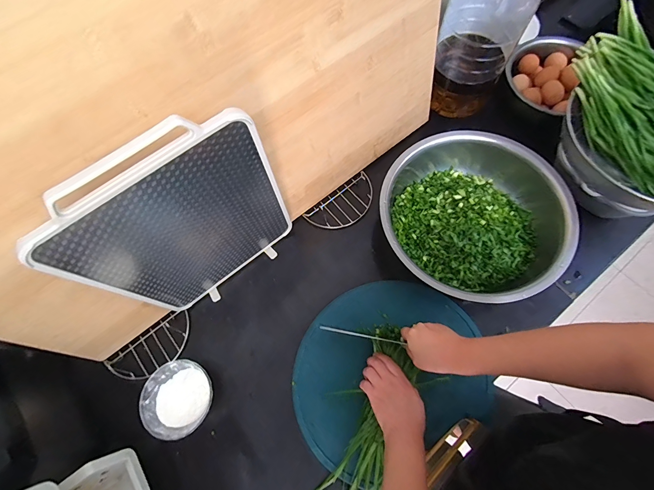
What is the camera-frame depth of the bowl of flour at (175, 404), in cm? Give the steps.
Edges: (175, 360), (175, 440)
True span across the line of sight ≈ 14.5 cm
Span in the image = 440 − 360 = 80 px
Focal length ≈ 310 px
Distance from the camera = focal length × true span ÷ span in the image = 310 × 14.5 ÷ 80 = 56.2 cm
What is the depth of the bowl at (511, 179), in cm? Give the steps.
Edges: (379, 215), (578, 215)
True span across the line of sight ≈ 39.0 cm
Span in the image = 578 − 379 = 199 px
Distance from the camera = focal length × true span ÷ span in the image = 310 × 39.0 ÷ 199 = 60.8 cm
